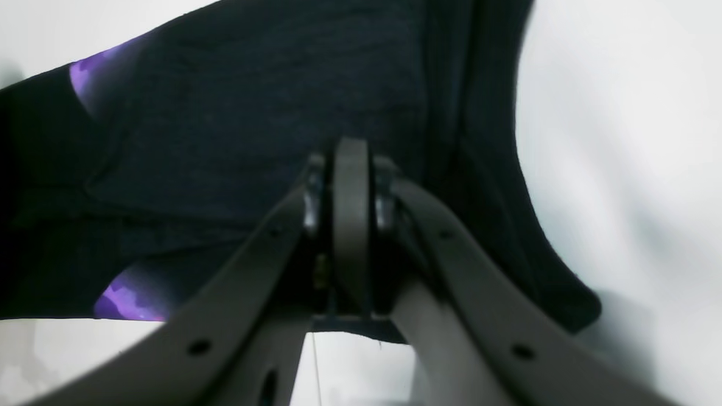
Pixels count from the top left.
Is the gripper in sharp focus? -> No, the gripper is blurry while the fabric behind it looks sharper.
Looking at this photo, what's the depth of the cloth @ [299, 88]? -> Estimated at 21.0 cm.
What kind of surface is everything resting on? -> A plain white surface
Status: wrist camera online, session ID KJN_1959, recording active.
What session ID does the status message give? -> The session ID is KJN_1959.
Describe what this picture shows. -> A dark, folded piece of fabric with a few purple patches lies on a white surface, with the blurry black gripper reaching over it from the bottom of the view.
